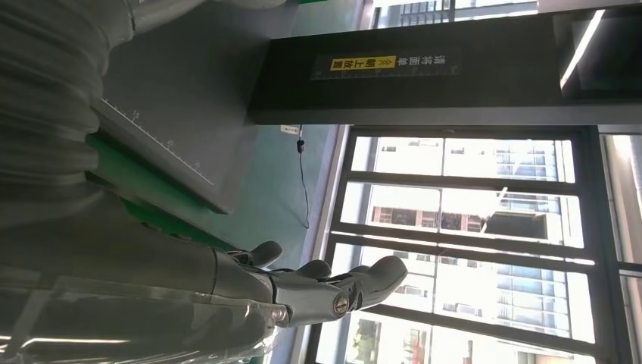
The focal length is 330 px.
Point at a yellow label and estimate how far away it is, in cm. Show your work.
Location: (366, 62)
Edge pixels: (330, 65), (395, 61)
Apparent size = √((395 − 330)² + (65 − 61)²) = 65 px
Physical size ≈ 9.2 cm
Depth = focal length × physical size / apparent size = 330 × 9.2 / 65 = 46.7 cm
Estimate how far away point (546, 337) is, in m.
2.237
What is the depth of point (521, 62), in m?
0.382
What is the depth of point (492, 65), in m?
0.393
